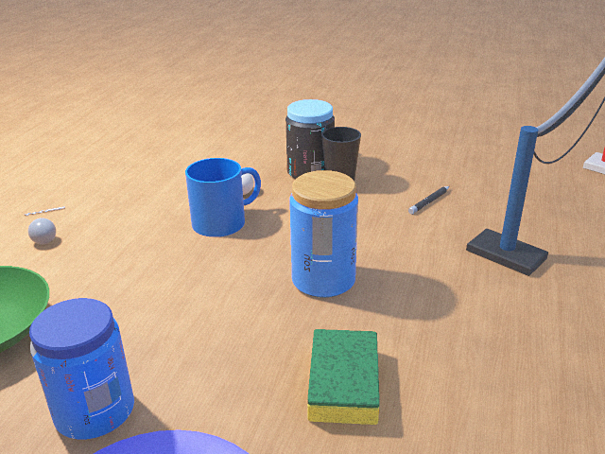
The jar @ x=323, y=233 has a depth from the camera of 782 mm.
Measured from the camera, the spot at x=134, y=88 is 1559 mm away.
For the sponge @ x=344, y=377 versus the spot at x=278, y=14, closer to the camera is the sponge @ x=344, y=377.
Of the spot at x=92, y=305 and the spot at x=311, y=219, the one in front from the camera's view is the spot at x=92, y=305.
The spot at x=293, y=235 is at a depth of 813 mm.
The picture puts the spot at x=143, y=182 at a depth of 1132 mm.
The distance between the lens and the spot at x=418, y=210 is 1026 mm.
